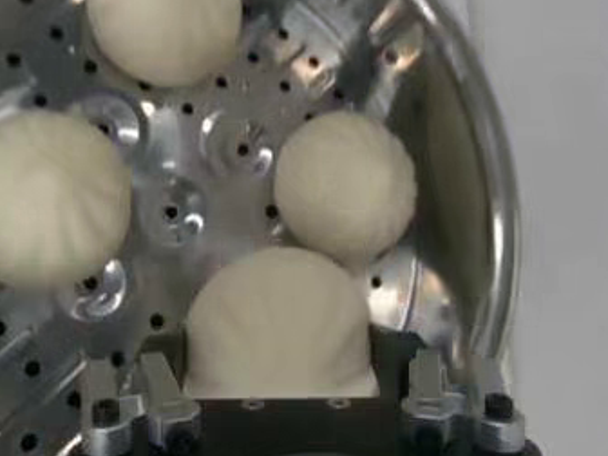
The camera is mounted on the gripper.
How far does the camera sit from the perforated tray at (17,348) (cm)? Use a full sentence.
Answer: In camera coordinates, the perforated tray at (17,348) has a depth of 25.0 centimeters.
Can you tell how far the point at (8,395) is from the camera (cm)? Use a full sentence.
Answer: From where the picture was taken, the point at (8,395) is about 24.6 centimeters away.
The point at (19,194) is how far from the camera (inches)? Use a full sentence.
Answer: In camera coordinates, the point at (19,194) has a depth of 8.5 inches.
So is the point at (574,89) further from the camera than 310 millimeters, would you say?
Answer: Yes.
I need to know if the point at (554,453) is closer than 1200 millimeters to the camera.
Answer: Yes.
